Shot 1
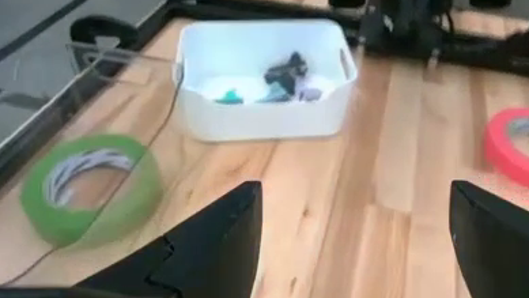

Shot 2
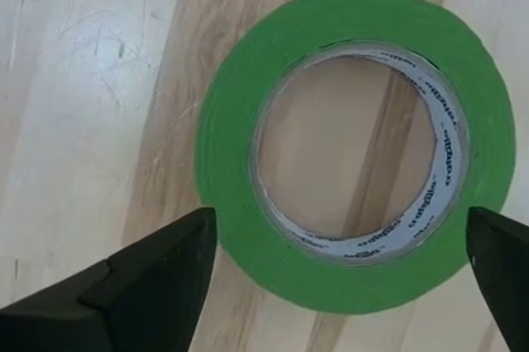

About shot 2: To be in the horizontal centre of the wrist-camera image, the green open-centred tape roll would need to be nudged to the left.
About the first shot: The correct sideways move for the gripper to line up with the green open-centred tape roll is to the left.
